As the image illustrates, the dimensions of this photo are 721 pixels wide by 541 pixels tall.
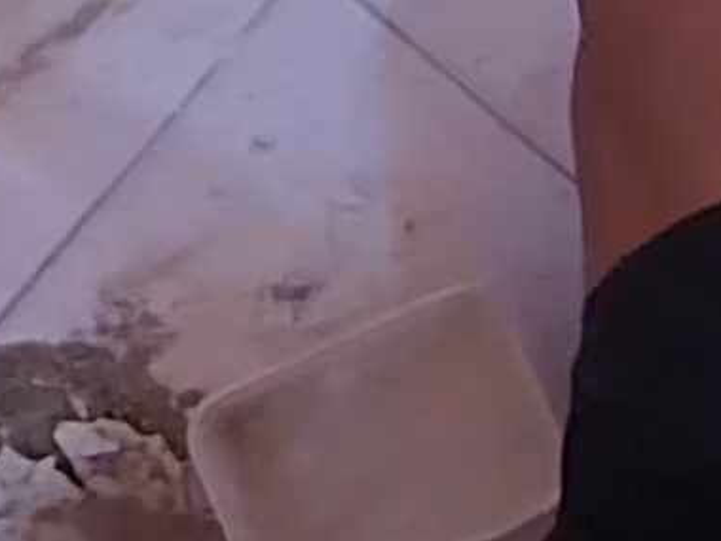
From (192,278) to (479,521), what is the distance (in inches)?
9.02

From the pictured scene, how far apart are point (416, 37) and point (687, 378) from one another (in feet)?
1.174

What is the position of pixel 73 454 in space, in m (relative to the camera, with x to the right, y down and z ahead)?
(-0.176, 0.113, 0.874)

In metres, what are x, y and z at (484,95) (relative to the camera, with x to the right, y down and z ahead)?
(0.076, -0.107, 0.892)

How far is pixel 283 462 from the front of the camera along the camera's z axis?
880 mm

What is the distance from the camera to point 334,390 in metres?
0.869

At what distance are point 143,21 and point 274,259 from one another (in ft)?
0.567

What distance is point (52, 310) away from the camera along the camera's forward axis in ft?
2.936

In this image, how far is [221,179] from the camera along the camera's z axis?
2.909 ft

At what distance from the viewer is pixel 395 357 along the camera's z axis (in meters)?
0.857

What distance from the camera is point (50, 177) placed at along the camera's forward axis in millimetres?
899

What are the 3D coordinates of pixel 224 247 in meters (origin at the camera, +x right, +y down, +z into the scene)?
(-0.084, -0.014, 0.888)

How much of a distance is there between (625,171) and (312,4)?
11.03 inches

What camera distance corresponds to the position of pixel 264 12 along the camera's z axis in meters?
0.893

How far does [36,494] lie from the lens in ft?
2.875

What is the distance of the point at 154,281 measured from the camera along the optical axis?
89.4 cm

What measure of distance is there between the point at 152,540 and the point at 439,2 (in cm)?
37.6

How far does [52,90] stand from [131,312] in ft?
0.489
